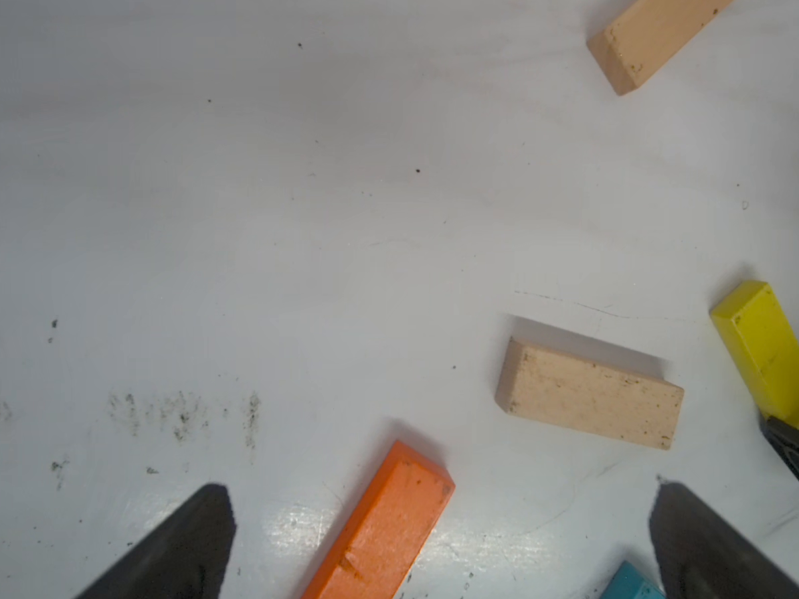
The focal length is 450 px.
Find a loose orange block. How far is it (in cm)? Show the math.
Location: (365, 559)
Edges: (329, 550), (397, 590)
Span in the image = sqrt((397 - 329)**2 + (590 - 550)**2) = 79 px
Physical span ~ 3.2 cm
Depth = focal length * physical span / span in the image = 450 * 3.2 / 79 = 18.2 cm
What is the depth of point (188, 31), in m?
0.168
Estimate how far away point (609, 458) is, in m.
0.222
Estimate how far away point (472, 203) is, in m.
0.199
